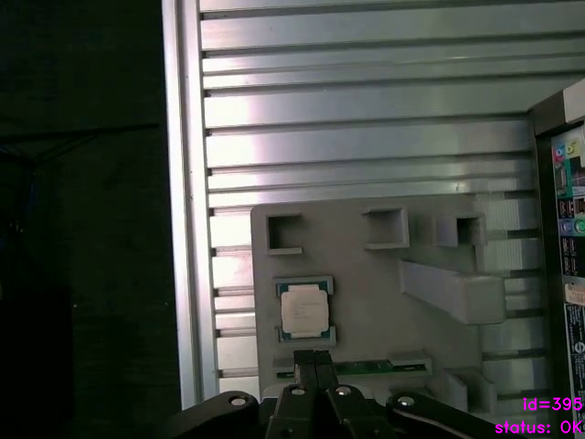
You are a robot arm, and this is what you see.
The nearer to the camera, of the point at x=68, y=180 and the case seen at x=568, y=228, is the case seen at x=568, y=228.
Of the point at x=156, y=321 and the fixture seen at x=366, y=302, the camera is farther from the point at x=156, y=321.
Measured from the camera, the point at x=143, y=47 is 1211 mm away.
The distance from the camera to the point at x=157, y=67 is 1207 mm.
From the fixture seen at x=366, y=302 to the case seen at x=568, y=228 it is 198 mm.
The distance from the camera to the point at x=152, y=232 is 1186 mm.
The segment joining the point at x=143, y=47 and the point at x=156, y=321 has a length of 915 mm.
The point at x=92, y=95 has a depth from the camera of 1203 mm.
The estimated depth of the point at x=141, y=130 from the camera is 1196 mm.
